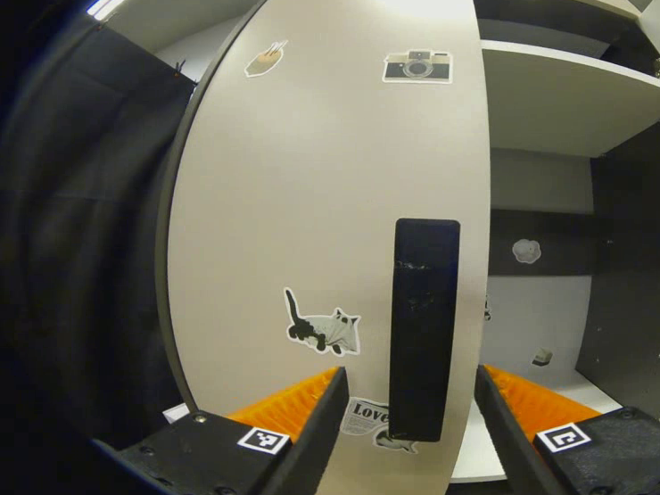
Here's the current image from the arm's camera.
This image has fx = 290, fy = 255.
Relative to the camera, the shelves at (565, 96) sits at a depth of 16 cm.
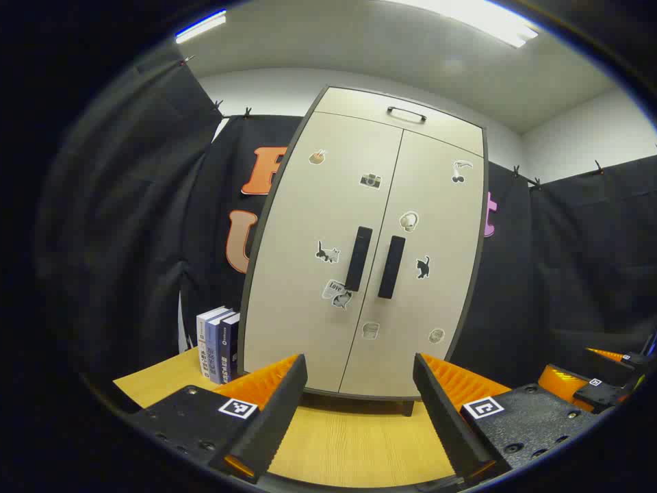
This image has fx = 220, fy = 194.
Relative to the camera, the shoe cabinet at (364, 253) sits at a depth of 43 cm.
